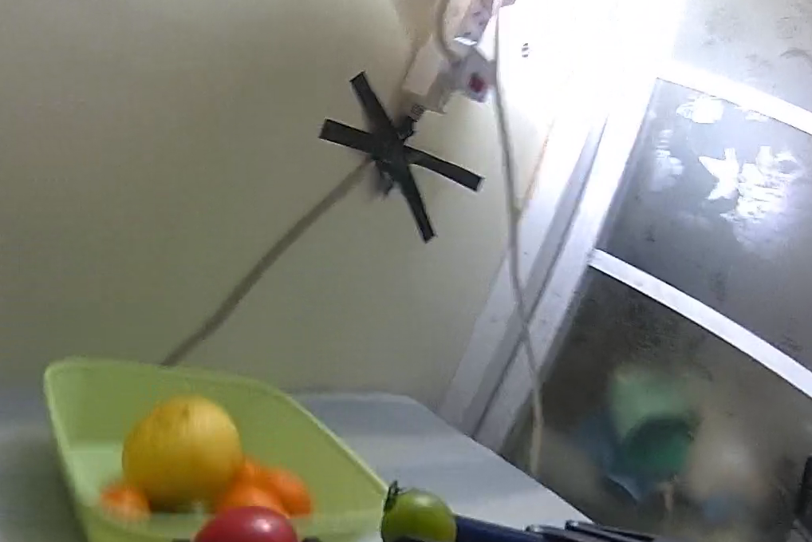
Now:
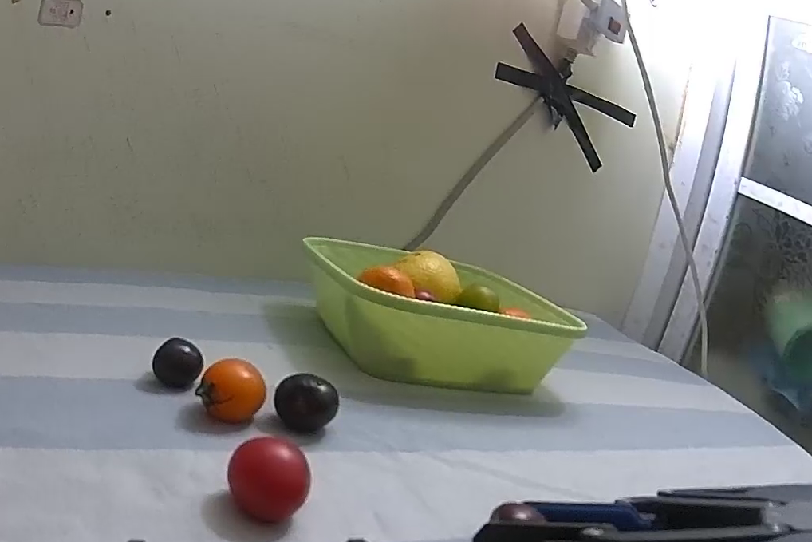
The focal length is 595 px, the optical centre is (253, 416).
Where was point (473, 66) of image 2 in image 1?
[297, 119]
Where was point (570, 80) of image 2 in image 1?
[410, 140]
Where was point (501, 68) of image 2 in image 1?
[328, 125]
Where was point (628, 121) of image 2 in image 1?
[473, 185]
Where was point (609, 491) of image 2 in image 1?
out of view
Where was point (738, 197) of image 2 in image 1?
[588, 271]
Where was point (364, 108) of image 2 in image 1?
[148, 177]
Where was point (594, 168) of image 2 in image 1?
[426, 238]
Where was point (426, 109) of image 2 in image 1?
[227, 177]
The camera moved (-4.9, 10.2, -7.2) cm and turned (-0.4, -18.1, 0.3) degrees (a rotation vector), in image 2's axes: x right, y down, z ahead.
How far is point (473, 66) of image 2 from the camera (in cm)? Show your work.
Match in image 1: (297, 119)
Lens distortion: too large to triangulate
Depth ~ 48.4 cm
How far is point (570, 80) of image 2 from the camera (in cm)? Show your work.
Match in image 1: (410, 140)
Lens distortion: too large to triangulate
Depth ~ 51.1 cm
